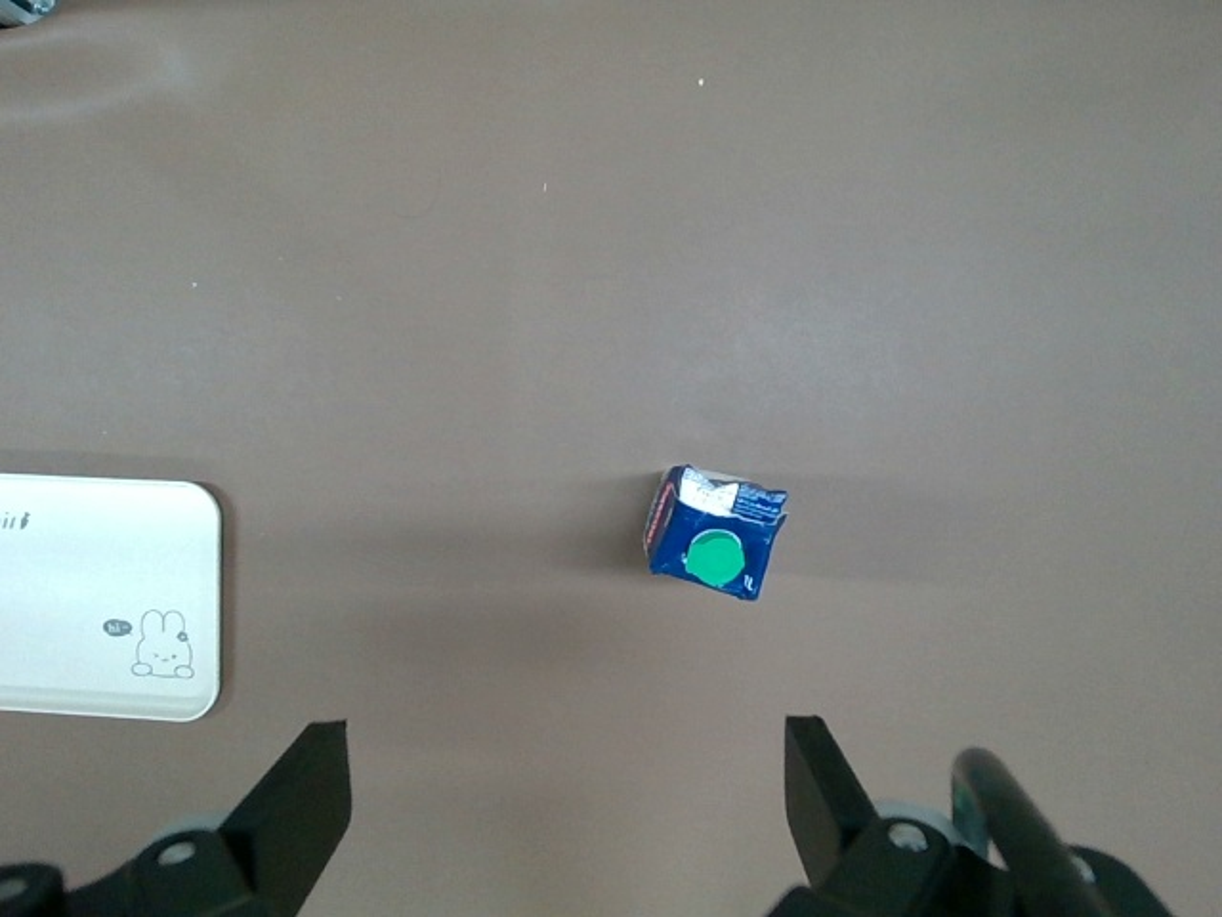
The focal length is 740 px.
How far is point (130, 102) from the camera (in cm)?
65.2
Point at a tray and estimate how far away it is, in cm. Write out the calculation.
Pixel: (96, 575)
Edges: (107, 716), (112, 481)
Span in pixels = √((112 - 107)² + (716 - 481)²) = 235 px
True span ≈ 21.7 cm
Distance from the camera = focal length · true span / span in pixels = 740 · 21.7 / 235 = 68.3 cm
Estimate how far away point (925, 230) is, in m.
0.60
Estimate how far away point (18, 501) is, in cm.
67.0
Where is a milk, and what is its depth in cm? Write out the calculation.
Pixel: (716, 537)
Edges: (697, 582), (729, 476)
Span in pixels = √((729 - 697)² + (582 - 476)²) = 111 px
True span ≈ 6.6 cm
Distance from the camera = focal length · true span / span in pixels = 740 · 6.6 / 111 = 44.0 cm
